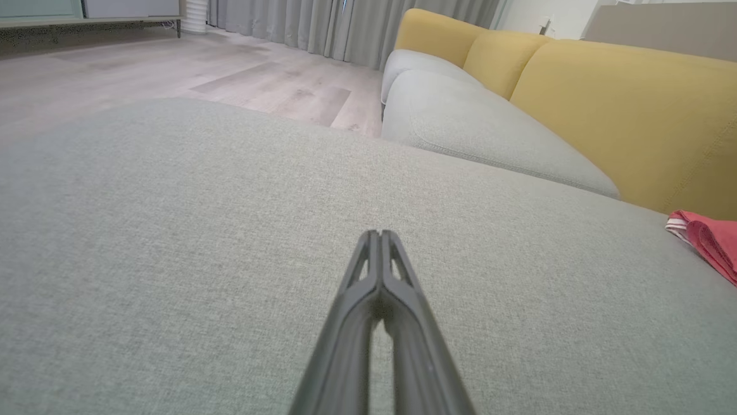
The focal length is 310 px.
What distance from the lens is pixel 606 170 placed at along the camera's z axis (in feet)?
2.680

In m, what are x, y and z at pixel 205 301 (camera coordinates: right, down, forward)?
(-0.094, 0.054, 0.178)

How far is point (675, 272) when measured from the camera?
0.312m

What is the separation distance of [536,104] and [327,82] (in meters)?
1.578

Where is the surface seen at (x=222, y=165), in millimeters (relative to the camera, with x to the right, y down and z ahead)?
(-137, -40, 294)

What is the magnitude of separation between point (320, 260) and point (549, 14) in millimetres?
2537

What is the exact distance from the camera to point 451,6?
126.04 inches

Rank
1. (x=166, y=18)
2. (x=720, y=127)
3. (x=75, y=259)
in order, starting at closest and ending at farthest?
(x=75, y=259)
(x=720, y=127)
(x=166, y=18)

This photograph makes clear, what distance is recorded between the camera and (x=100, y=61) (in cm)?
163.9

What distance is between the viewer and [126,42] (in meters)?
2.071

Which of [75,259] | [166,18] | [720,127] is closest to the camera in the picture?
[75,259]

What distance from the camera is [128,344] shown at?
0.501 ft

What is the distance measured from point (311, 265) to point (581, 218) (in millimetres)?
337

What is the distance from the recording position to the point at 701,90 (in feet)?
2.045

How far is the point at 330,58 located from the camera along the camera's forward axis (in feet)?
11.394

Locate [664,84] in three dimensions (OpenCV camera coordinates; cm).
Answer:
(72.8, -30.4, 71.4)

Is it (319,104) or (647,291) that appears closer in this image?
(647,291)

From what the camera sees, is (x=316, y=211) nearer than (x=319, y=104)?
Yes

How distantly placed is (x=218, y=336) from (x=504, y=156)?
657mm

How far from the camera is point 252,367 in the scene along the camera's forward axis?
15.7 centimetres

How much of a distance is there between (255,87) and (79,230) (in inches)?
73.44

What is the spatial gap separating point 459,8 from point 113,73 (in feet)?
10.255

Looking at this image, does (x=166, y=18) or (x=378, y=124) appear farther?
(x=166, y=18)
